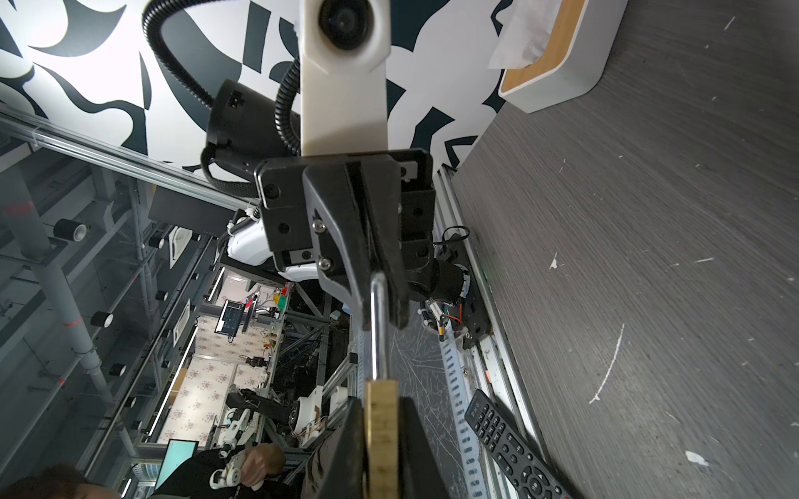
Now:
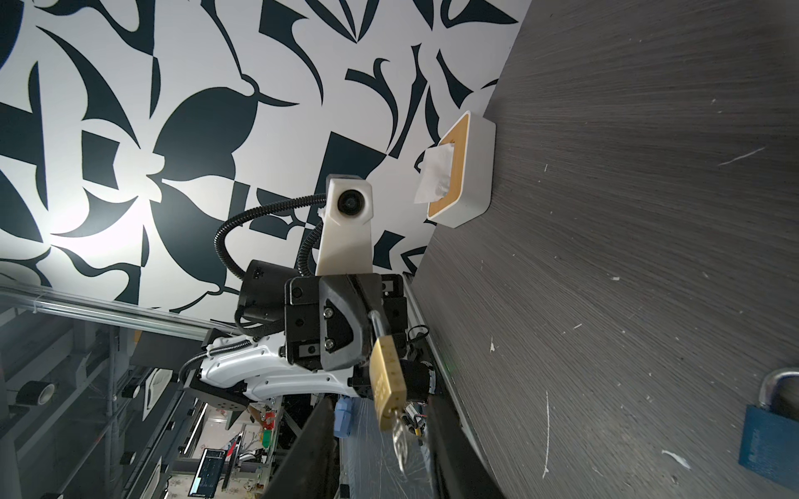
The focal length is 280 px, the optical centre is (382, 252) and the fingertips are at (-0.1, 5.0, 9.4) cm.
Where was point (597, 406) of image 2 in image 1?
[701, 355]
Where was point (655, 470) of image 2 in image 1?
[771, 440]
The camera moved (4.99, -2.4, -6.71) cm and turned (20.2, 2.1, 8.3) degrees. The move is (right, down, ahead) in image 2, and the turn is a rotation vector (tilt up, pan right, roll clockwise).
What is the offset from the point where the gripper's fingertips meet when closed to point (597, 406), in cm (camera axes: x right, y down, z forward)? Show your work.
Same point in image 1: (701, 355)
Lens distortion: small
Without the rotation = (701, 355) rotated by (-20.2, -2.1, -8.3) degrees = (754, 422)
Shift in x = 754 - 597 = 157 px
Pixels from centre = 754 - 382 = 372 px
Depth = (focal length * move right - pixels from centre * move ahead) / shift = (280 * 4.99 - 372 * (-6.71)) / 157 = (1397.2 - (-2496.12)) / 157 = 3893.32 / 157 = 24.8 cm
Right of the camera: about 19.2 cm
Down from the camera: about 12.8 cm
From the fingertips = (right, down, depth) - fingertips = (19.2, 12.8, 24.8) - (-0.1, 5.0, 9.4) = (19.3, 7.8, 15.4) cm
Between the fingers? no
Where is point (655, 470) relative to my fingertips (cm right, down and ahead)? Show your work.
Same point in image 1: (771, 440)
Lens distortion: small
Without the rotation = (771, 440) rotated by (-20.2, -2.1, -8.3) degrees = (898, 528)
Shift in x = 898 - 655 = 243 px
Pixels from centre = 898 - 382 = 516 px
Depth = (focal length * move right - pixels from centre * move ahead) / shift = (280 * 4.99 - 516 * (-6.71)) / 243 = (1397.2 - (-3462.36)) / 243 = 4859.56 / 243 = 20.0 cm
Right of the camera: about 19.6 cm
Down from the camera: about 14.6 cm
From the fingertips = (right, down, depth) - fingertips = (19.6, 14.6, 20.0) - (-0.1, 5.0, 9.4) = (19.7, 9.6, 10.6) cm
Between the fingers? no
